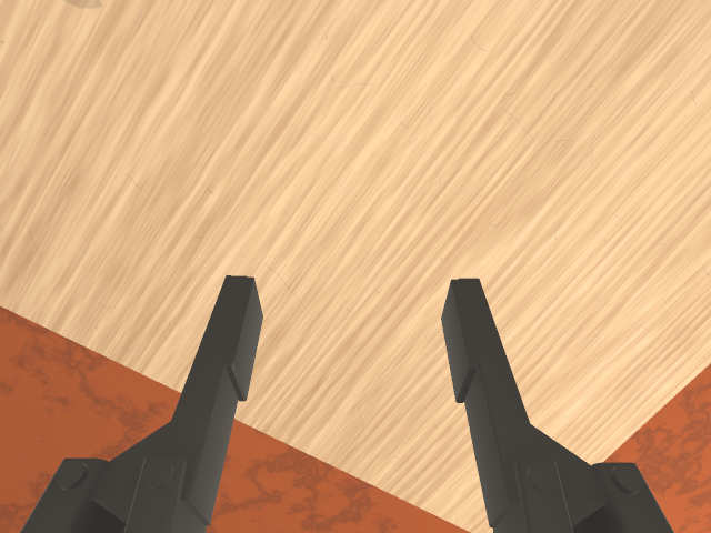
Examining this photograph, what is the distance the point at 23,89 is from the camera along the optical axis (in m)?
0.15

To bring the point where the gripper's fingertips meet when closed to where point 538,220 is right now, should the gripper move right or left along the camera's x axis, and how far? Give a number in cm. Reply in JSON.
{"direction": "right", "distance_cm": 8.7}

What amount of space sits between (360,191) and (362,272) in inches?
1.49

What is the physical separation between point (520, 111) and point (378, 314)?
11.0 centimetres

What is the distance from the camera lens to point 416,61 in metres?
0.17

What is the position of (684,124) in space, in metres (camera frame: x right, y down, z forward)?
(0.149, -0.064, 0.188)

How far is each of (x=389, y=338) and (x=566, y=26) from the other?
0.507ft

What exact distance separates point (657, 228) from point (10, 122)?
28.4 cm

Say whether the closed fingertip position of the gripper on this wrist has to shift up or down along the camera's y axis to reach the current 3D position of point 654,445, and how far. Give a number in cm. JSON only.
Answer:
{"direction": "down", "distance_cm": 10.3}

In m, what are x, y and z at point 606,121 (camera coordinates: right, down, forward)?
(0.110, -0.064, 0.183)

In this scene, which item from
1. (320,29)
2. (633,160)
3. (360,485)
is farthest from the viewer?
(360,485)

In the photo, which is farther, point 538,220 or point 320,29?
point 538,220

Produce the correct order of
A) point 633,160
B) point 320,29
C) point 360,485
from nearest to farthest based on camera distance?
point 320,29 < point 633,160 < point 360,485

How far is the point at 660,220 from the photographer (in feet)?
0.67

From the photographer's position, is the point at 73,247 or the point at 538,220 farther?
the point at 538,220

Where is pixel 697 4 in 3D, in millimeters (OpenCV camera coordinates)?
(140, -107, 170)

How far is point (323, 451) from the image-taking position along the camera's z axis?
0.23m

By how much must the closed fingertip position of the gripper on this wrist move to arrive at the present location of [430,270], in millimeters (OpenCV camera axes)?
(37, -7, 83)

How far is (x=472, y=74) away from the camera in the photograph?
0.556ft

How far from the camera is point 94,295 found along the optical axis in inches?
7.20

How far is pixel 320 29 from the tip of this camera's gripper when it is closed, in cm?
10.8

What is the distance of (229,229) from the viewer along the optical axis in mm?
180

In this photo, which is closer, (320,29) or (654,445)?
(320,29)

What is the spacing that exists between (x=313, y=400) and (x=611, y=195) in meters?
0.18

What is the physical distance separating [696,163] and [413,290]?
0.14 m

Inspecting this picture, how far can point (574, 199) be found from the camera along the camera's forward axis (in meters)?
0.19

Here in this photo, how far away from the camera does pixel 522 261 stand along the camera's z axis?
202 millimetres
